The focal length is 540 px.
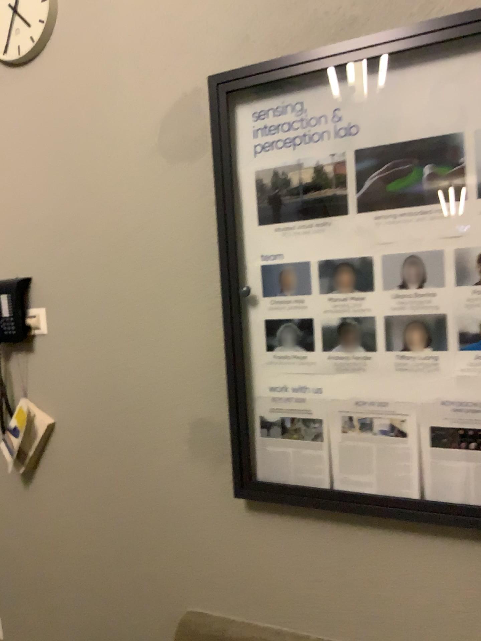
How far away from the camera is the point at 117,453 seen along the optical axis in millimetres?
1702

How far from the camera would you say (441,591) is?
129cm

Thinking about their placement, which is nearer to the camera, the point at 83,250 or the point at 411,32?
the point at 411,32

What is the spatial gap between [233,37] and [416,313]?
2.84ft

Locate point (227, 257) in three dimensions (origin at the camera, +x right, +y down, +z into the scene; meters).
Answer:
(-0.03, -0.15, 1.47)

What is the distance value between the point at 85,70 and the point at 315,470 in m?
1.36

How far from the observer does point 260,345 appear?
144 cm

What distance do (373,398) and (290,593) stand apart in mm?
607

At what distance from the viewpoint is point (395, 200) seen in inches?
49.7

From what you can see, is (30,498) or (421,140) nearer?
(421,140)

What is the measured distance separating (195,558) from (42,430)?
0.67m

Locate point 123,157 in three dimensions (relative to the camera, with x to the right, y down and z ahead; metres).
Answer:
(-0.35, -0.47, 1.61)

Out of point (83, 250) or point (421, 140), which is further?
point (83, 250)

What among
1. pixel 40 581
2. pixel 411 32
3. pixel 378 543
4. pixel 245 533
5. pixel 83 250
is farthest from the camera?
pixel 40 581

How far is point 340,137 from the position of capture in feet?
4.29

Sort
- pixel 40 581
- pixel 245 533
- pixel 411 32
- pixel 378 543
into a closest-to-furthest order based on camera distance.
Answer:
1. pixel 411 32
2. pixel 378 543
3. pixel 245 533
4. pixel 40 581

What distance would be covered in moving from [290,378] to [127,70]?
1013 mm

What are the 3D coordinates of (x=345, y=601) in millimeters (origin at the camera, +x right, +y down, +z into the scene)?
(277, 749, 1399)

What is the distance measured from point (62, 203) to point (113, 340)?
0.48 meters

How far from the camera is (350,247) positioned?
132 centimetres

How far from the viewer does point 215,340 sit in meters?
1.51

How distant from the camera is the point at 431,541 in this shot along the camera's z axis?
129 cm

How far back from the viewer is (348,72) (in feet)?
4.22
